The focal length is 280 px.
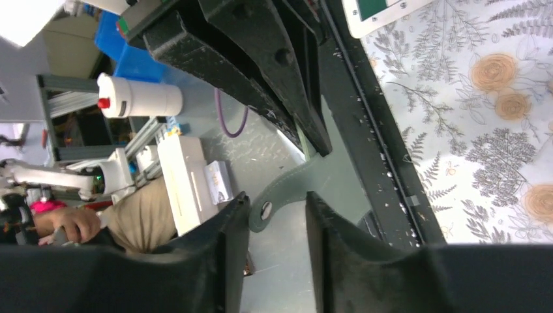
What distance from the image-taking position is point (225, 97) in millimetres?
589

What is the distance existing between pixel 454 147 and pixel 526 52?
0.379ft

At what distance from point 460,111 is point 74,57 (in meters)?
3.51

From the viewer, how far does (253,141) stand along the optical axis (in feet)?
1.80

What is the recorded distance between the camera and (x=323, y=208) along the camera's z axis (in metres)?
0.11

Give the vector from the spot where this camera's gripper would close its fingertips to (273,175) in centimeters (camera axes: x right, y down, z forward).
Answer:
(-1.0, 1.1, 37.4)

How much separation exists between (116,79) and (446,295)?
0.69m

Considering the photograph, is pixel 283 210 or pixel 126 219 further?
pixel 126 219

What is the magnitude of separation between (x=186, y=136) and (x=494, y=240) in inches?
24.68

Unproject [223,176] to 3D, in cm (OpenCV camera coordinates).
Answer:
(-11.9, 3.5, 60.0)

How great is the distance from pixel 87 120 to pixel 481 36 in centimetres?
292.0

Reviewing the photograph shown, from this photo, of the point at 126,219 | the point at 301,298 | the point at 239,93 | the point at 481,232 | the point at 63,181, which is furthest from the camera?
the point at 126,219

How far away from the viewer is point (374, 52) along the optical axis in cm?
38.3

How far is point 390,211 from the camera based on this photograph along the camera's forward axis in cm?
39.1

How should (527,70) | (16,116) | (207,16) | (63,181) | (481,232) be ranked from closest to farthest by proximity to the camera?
(207,16) < (527,70) < (481,232) < (63,181) < (16,116)

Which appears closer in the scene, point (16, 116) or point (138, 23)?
point (138, 23)

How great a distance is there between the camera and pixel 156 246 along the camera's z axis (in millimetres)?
878

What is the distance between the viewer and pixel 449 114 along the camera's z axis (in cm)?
33.4

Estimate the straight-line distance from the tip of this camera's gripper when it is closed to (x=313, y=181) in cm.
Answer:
3.4

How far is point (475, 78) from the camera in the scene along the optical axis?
0.31 meters

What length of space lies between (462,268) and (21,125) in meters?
3.23

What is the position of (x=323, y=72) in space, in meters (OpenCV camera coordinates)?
(0.068, -0.136, 0.437)

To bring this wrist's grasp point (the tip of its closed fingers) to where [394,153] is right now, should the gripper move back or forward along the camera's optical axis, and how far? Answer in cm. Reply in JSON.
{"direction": "forward", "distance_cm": 23.3}

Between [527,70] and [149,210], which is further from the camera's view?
[149,210]

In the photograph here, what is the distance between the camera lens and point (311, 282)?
1.608 feet

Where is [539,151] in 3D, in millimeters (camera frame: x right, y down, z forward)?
(267, -8, 286)

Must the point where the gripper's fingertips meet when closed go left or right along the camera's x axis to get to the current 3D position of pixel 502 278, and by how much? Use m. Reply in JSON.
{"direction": "right", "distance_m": 0.025}
